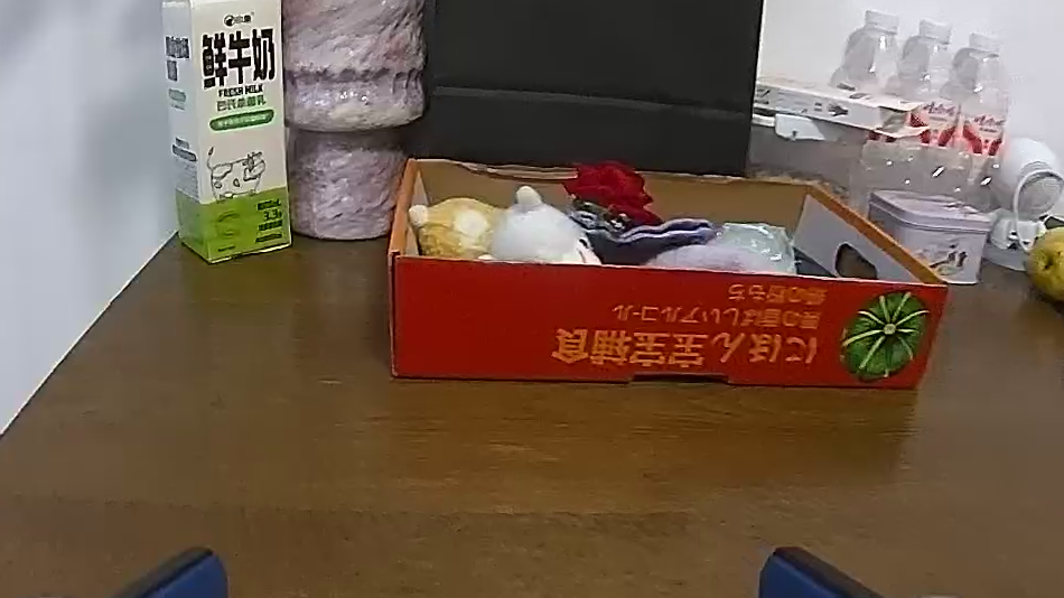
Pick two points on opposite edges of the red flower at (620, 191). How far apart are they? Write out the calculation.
True span ≈ 5.0 cm
Opposite edges: (576, 170), (652, 206)
Apparent span = √((652 − 576)² + (206 − 170)²) = 84 px
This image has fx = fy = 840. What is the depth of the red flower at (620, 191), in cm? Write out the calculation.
Distance from the camera = focal length × true span / apparent span = 840 × 5.0 / 84 = 50.0 cm
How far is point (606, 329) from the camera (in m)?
0.452
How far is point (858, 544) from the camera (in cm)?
34.2
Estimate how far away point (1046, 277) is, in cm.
64.4
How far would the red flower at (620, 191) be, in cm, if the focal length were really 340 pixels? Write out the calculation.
Distance from the camera = focal length × true span / apparent span = 340 × 5.0 / 84 = 20.2 cm
